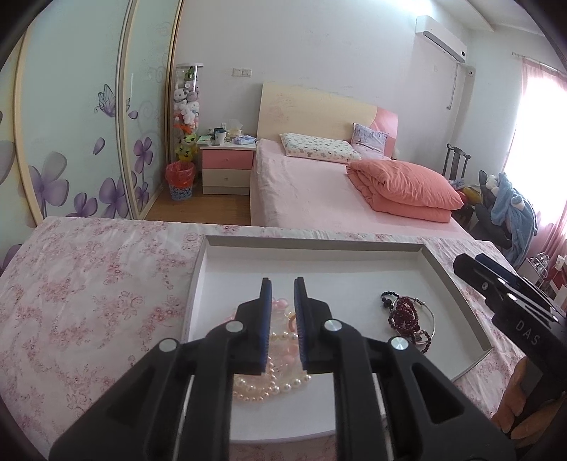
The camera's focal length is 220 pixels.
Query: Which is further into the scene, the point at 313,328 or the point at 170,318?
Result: The point at 170,318 is the farther one.
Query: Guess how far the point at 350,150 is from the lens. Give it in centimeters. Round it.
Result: I'd estimate 177 cm.
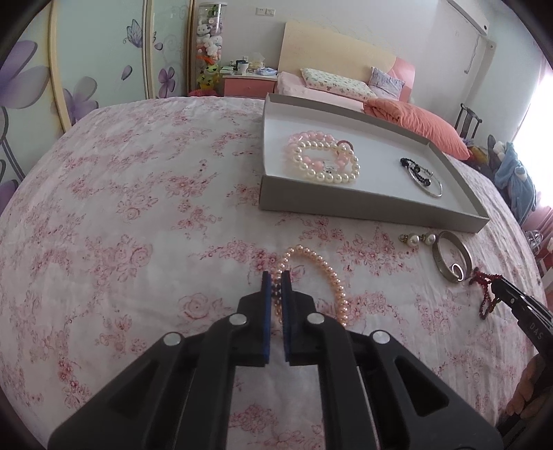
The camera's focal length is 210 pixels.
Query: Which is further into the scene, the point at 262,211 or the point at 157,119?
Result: The point at 157,119 is the farther one.
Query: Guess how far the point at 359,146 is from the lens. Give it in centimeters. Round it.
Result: I'd estimate 28 cm.
